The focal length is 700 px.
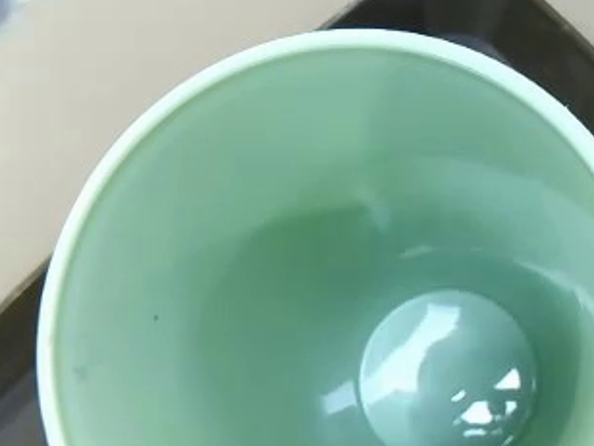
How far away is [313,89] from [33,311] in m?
0.203

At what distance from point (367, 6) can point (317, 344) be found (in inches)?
6.08

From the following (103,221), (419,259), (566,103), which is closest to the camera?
(103,221)

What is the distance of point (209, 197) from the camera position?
0.351 ft

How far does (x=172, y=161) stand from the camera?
97 millimetres

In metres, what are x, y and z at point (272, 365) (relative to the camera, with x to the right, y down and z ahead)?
(-0.005, 0.029, 0.141)

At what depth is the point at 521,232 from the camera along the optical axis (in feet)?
0.385

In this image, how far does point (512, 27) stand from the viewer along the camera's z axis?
256 mm

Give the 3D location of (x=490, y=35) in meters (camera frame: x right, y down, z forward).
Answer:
(0.075, -0.074, 0.260)

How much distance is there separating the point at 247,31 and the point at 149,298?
19.6 centimetres

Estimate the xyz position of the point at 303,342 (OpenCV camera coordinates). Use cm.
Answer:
(0.1, 2.6, 15.2)

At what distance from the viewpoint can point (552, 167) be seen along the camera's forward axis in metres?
0.085

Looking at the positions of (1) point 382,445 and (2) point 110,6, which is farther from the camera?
(2) point 110,6

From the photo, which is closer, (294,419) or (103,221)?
(103,221)

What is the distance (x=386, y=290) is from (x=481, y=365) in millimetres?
33

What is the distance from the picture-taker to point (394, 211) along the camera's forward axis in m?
0.132

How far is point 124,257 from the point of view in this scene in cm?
9.7

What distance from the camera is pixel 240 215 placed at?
115 millimetres

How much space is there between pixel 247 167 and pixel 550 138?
4.7 cm

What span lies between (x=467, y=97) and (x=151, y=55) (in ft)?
0.729

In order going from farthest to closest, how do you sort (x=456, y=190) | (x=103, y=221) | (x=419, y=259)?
1. (x=419, y=259)
2. (x=456, y=190)
3. (x=103, y=221)

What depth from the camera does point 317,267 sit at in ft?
0.464

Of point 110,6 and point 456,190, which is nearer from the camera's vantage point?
point 456,190
